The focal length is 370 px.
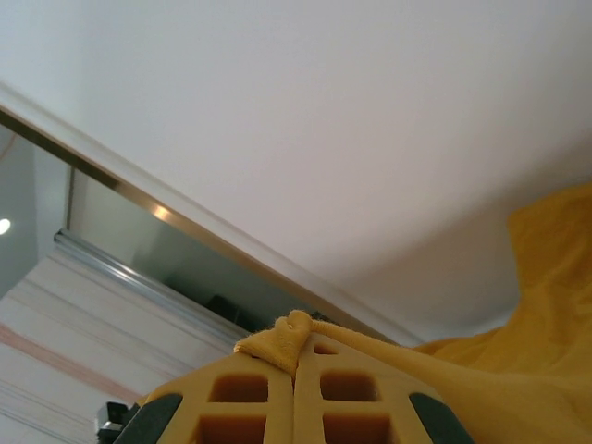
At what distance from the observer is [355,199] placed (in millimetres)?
676

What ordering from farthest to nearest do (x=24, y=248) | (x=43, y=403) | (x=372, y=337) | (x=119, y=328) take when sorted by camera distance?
1. (x=24, y=248)
2. (x=372, y=337)
3. (x=119, y=328)
4. (x=43, y=403)

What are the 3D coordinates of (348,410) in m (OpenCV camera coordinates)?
(0.009, 0.032, 0.060)

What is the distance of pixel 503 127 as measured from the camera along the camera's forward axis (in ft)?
1.68

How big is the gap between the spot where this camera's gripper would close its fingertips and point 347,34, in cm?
48.7

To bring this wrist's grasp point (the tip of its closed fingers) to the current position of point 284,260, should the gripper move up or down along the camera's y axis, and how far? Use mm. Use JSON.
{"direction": "down", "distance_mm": 64}

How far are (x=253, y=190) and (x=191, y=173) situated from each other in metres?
0.14

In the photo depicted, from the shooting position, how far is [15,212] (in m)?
2.68

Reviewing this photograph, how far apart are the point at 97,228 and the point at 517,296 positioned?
3678mm

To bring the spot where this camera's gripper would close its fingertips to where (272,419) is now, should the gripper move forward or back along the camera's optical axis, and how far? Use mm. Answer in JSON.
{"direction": "back", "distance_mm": 36}

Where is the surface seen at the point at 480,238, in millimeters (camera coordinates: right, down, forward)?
(339, 33, 658)

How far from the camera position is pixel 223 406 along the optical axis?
0.06 metres

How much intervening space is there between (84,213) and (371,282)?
11.027 ft

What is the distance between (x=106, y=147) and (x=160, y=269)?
327.5 cm

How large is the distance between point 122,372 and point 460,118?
2.858ft

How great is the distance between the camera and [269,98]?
58.0cm

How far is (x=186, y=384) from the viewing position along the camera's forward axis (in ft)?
0.22

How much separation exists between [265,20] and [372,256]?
0.49 meters

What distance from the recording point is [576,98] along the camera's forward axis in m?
0.46

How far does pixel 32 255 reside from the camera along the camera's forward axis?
10.827ft

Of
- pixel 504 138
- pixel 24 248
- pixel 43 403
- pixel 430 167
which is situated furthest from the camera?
pixel 24 248

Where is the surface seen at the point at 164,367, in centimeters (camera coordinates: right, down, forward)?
(-31.9, 36.4, 89.2)

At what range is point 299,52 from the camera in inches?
20.39

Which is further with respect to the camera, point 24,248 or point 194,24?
point 24,248

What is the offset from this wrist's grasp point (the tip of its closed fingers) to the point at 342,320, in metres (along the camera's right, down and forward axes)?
(0.129, 0.234, 0.876)

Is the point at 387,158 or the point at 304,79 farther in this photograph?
the point at 387,158

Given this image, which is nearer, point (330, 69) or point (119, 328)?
point (330, 69)
